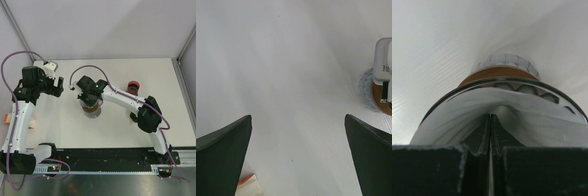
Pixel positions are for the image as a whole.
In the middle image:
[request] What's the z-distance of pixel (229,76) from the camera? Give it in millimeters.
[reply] 422 mm
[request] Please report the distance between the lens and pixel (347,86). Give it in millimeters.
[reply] 387 mm
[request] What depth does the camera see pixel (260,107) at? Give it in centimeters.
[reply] 40.8 cm
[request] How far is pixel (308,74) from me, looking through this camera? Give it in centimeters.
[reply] 40.0 cm
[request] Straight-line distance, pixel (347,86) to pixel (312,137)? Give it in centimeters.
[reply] 15.1 cm
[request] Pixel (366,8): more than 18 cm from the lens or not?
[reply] yes
